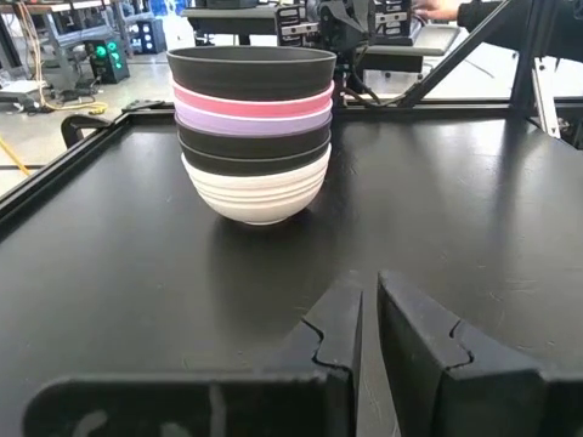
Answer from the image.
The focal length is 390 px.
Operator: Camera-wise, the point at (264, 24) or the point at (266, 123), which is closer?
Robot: the point at (266, 123)
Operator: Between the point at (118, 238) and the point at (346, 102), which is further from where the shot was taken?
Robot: the point at (346, 102)
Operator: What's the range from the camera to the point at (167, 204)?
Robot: 0.471m
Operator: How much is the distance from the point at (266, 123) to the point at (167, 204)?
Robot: 0.201m
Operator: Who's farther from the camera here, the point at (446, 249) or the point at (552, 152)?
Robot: the point at (552, 152)
